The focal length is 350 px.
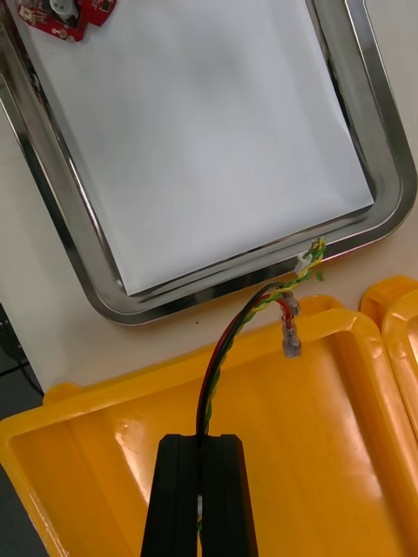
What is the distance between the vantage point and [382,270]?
0.274 metres

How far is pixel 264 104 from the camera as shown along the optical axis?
0.259 meters

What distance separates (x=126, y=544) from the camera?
352 mm

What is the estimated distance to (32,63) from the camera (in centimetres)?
27.6

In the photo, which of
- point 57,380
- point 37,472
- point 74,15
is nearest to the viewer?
point 74,15

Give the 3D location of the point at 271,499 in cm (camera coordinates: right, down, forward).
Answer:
(6.6, 21.0, 32.2)

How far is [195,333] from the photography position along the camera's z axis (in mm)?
305

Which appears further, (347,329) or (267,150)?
(267,150)

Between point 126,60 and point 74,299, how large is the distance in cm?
20.5

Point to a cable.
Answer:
[235,335]

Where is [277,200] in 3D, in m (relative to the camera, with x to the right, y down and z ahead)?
(0.060, -0.061, 0.270)

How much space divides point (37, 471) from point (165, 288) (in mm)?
190

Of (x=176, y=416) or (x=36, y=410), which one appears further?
(x=176, y=416)

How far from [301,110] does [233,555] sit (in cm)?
27.1

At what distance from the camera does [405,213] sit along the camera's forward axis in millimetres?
233

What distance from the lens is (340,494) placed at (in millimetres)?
312

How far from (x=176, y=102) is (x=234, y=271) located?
0.140m

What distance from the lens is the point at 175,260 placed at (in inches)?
11.41
